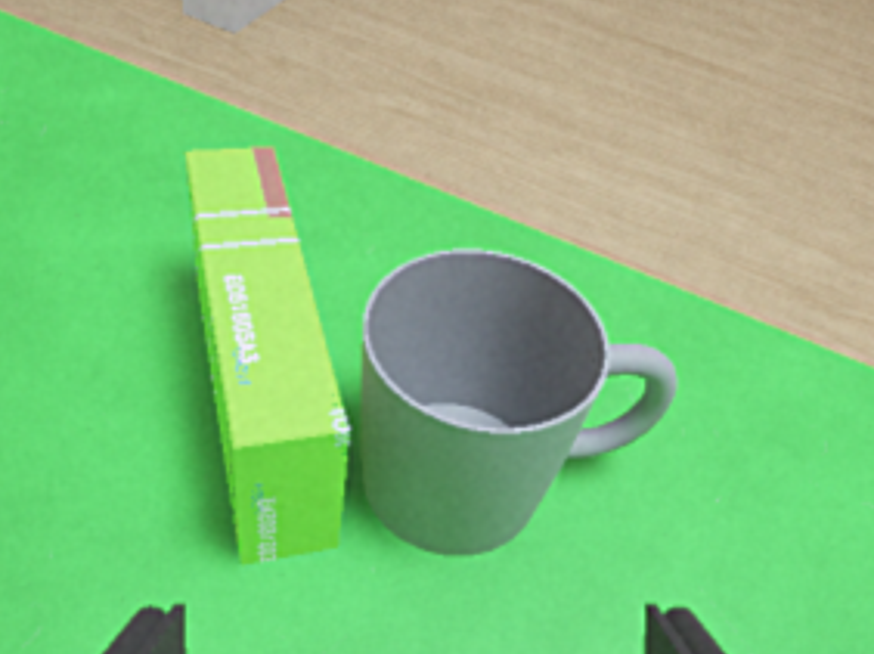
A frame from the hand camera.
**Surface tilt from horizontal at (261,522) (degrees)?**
90

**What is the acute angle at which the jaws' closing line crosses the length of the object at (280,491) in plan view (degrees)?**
75

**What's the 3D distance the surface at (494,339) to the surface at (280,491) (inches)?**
3.7

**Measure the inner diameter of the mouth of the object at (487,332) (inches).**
2.7

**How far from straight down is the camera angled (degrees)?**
44

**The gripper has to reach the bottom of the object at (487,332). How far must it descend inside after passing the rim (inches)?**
2.8

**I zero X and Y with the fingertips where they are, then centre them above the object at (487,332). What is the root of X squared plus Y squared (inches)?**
5.0

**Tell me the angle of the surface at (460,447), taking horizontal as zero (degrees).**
88

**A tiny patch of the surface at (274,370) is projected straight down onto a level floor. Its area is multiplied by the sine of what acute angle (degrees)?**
90

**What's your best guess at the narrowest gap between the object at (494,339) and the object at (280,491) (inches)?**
0.3

